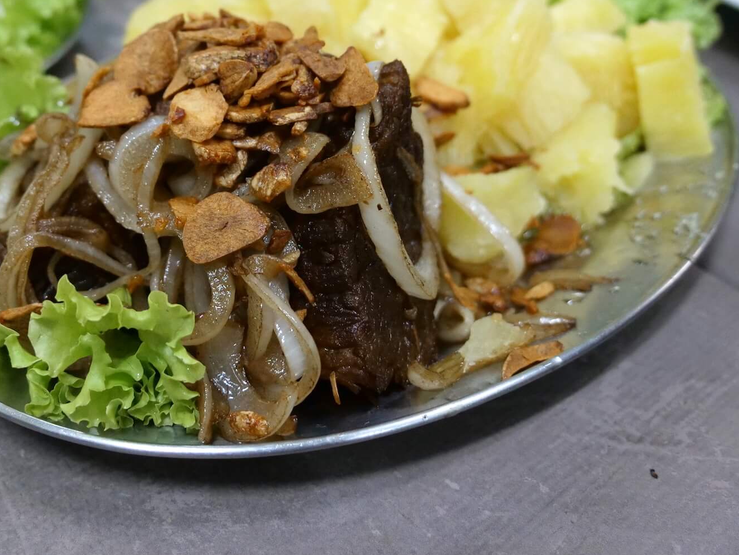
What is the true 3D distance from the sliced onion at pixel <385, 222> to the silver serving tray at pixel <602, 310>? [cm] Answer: ~8.8 centimeters.
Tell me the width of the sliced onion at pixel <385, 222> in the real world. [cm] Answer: ~1.0 centimeters.
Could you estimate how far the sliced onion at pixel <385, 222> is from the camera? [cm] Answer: ~35.9 centimeters.
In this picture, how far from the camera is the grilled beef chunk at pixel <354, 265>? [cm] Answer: ~35.8 centimeters.
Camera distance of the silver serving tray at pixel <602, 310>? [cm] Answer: ~37.8 centimeters.
